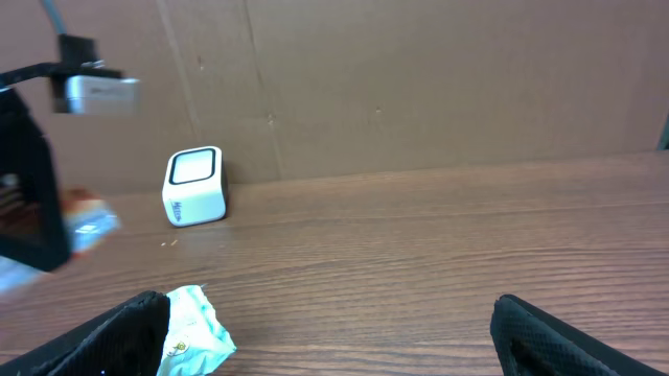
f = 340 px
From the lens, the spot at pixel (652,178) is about fifty centimetres away.
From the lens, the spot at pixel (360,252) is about forty-two centimetres away.
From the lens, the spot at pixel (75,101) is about nineteen centimetres away.
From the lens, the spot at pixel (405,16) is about fifty-one centimetres away.
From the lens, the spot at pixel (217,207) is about fifty-three centimetres away.
